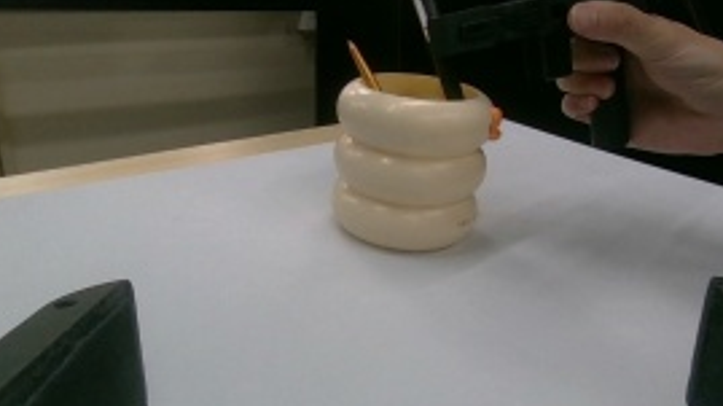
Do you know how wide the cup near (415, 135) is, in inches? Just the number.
3.8
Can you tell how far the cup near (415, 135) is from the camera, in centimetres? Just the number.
34.4
